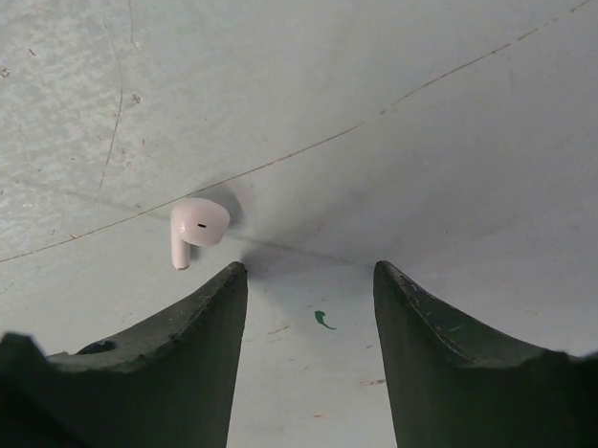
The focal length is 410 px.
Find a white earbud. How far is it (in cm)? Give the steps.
Pixel: (200, 217)
Endpoints: (171, 234), (224, 234)
Size in pixels = 224 - 171 = 53 px
Physical size: about 1.8 cm
Distance = focal length * physical size / size in pixels = 410 * 1.8 / 53 = 13.9 cm
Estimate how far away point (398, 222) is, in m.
0.141
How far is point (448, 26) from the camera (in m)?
0.109
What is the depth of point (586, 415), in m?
0.038
